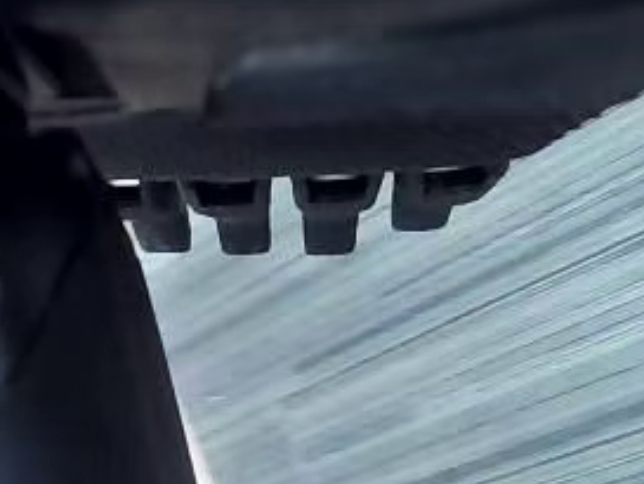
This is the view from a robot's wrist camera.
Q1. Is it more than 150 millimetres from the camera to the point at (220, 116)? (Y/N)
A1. N.

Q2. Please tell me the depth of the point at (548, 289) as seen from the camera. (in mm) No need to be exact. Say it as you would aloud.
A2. Five hundred ninety-three millimetres.

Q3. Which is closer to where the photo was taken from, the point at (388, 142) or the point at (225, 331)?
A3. The point at (388, 142).

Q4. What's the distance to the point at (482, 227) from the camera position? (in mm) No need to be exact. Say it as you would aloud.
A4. Six hundred twenty millimetres.

